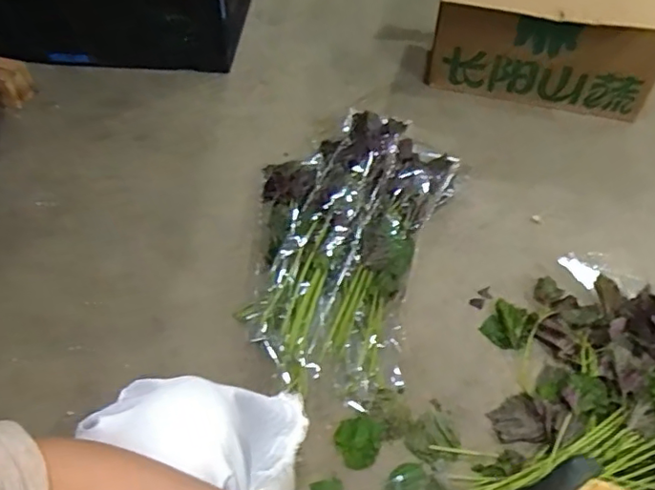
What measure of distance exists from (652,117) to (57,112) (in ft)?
4.39

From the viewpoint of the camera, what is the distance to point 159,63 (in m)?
1.42

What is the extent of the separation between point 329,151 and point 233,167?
0.647 feet

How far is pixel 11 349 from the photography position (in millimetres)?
970

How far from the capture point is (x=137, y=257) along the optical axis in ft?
3.56

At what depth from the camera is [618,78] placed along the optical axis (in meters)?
1.27

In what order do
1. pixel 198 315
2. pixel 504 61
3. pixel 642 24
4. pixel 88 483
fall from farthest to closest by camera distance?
pixel 504 61 > pixel 642 24 > pixel 198 315 > pixel 88 483

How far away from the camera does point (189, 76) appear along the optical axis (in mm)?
1409

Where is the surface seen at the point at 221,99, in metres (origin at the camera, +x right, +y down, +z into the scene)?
(-0.240, -0.328, 1.331)

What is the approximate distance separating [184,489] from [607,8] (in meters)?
1.12

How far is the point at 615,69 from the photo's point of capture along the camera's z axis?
1.25 metres

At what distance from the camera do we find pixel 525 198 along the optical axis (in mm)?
1174

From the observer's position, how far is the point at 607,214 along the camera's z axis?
1143 mm

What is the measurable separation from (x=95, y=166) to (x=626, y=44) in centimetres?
110.3

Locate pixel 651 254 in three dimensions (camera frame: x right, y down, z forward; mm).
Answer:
(607, 17, 1106)

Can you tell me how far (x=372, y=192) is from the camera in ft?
3.47

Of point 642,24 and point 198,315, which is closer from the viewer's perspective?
point 198,315

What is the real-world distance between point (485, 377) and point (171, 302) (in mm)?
538

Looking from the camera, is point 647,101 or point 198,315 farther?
point 647,101

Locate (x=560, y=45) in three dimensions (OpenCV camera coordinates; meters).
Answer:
(0.483, -0.414, 1.223)

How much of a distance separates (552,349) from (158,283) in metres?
0.67

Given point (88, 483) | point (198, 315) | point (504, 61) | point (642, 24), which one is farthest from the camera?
point (504, 61)

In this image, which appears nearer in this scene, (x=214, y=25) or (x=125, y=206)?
(x=125, y=206)
